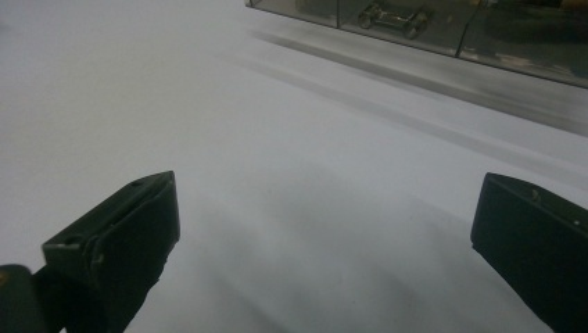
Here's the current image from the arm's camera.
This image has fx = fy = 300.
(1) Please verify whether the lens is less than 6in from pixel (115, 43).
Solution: No.
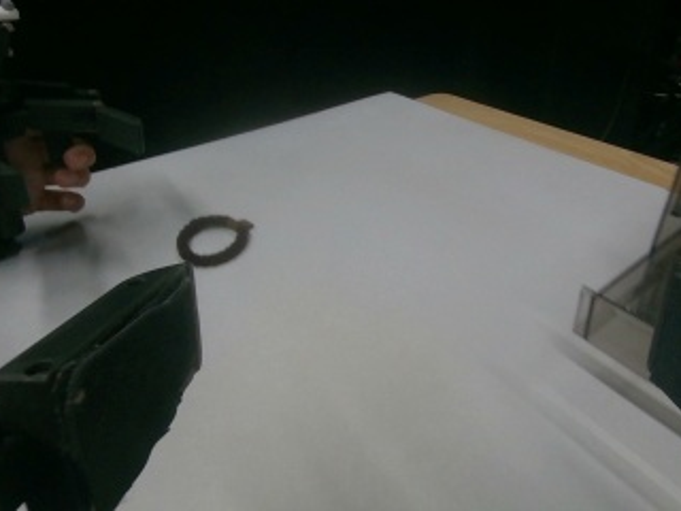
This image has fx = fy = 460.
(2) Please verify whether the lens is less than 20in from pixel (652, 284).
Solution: Yes.
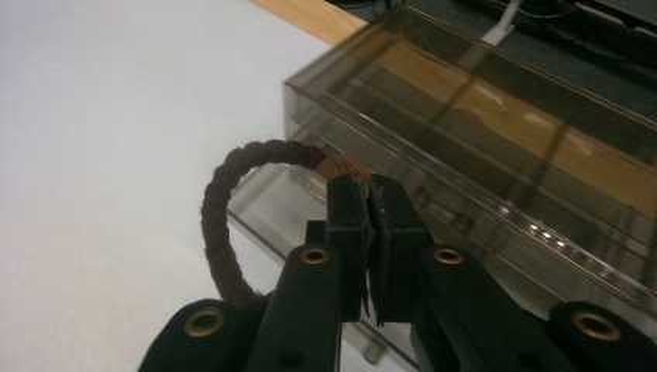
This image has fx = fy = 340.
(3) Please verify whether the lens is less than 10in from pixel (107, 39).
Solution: No.
